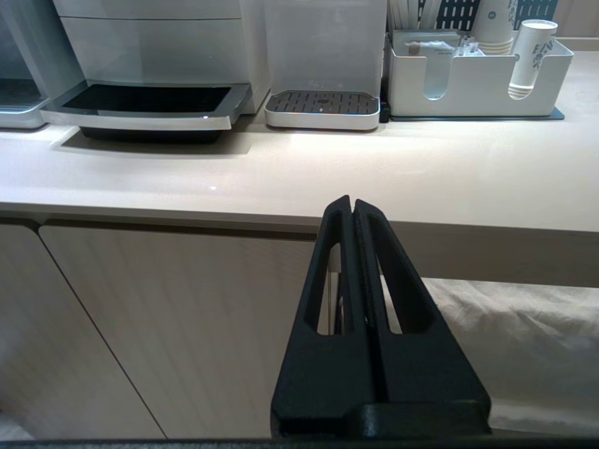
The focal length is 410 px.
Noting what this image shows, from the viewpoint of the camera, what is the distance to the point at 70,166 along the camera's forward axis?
0.614 m

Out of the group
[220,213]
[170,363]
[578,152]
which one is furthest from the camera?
[170,363]

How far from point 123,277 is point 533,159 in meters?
0.632

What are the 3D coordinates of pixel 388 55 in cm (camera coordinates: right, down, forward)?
(14.7, -28.0, 66.6)

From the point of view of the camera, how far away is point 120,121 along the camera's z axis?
0.607m

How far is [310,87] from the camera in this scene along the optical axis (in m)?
0.722

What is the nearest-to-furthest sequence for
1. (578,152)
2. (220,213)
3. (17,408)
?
(220,213) → (578,152) → (17,408)

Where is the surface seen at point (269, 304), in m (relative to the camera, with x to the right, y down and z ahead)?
(-0.044, 0.120, 0.609)

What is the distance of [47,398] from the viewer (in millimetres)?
971

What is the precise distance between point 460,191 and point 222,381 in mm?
566

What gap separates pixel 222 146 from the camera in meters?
0.640

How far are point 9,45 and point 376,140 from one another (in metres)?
0.705

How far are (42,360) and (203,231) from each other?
22.40 inches

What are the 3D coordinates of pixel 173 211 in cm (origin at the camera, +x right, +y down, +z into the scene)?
(-16.0, -1.6, 52.1)

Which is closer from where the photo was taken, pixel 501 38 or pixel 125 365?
pixel 501 38

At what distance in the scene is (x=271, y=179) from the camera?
0.562 metres

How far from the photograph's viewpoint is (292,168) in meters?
0.583

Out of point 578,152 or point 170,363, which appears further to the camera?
point 170,363

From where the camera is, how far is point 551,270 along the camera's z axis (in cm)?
50.2

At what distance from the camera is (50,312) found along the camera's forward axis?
0.713m

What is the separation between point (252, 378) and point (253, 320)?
0.609 ft

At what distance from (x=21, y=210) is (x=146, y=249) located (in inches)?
6.78

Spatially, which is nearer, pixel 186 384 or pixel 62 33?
pixel 62 33
